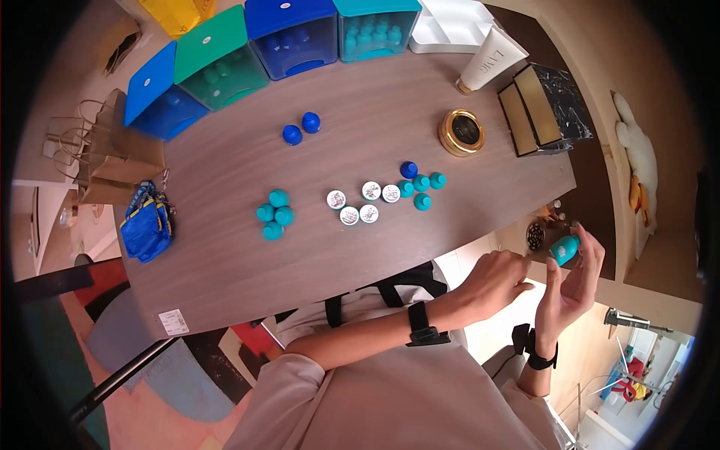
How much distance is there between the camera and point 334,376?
0.954ft

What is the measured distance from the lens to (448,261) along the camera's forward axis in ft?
3.578

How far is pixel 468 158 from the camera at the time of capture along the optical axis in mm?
335

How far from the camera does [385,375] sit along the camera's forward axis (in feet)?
0.961

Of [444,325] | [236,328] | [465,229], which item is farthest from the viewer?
[236,328]

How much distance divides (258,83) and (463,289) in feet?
1.472

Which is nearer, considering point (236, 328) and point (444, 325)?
point (444, 325)

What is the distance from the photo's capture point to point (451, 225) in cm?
34.5

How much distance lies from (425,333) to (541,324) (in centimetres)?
15.8

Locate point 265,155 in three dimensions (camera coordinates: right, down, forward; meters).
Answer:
(-0.145, -0.106, 0.318)

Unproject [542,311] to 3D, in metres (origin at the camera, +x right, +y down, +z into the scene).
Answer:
(0.221, 0.105, 0.199)

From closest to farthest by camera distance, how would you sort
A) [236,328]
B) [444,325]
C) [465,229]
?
[444,325], [465,229], [236,328]

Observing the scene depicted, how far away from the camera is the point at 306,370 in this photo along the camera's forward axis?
0.842 feet

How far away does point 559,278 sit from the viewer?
181 mm

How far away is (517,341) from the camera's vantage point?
28.2cm

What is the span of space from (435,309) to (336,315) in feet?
0.581

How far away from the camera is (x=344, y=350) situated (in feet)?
0.919

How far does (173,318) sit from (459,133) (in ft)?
1.990

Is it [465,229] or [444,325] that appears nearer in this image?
[444,325]

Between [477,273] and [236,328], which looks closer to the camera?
[477,273]

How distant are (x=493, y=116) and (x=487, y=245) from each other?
88.0 cm

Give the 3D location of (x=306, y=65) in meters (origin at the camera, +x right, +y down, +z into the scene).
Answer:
(-0.089, -0.262, 0.305)

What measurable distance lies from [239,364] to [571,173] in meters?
1.151
